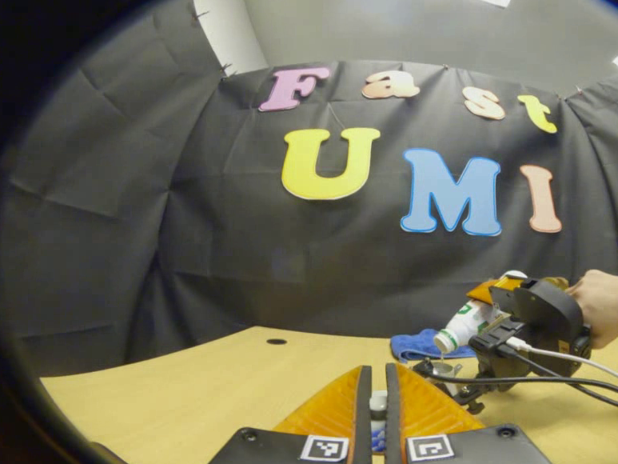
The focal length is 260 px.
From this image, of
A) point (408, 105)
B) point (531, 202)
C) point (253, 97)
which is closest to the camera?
point (531, 202)

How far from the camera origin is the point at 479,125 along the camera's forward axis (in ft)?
2.557

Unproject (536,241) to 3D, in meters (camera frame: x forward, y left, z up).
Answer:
(0.647, -0.785, -0.017)

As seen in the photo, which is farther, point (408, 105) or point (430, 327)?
point (408, 105)

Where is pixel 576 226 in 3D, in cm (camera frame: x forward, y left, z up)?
(59.4, -101.5, 6.4)

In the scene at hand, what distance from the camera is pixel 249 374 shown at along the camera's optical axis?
0.421 meters

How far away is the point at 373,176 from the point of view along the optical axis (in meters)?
0.812

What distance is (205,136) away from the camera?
938 millimetres

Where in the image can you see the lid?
(378,402)

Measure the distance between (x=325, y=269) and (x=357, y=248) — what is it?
0.123m

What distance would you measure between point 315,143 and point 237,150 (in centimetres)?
29.3

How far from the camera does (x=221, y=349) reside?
0.560m

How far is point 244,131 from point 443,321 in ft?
3.487

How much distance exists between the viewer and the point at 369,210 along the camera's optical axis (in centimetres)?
79.1

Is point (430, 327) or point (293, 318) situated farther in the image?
point (293, 318)

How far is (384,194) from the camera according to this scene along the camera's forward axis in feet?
2.598

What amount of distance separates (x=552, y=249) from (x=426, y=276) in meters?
0.528

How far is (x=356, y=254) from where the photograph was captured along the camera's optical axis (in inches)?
30.64
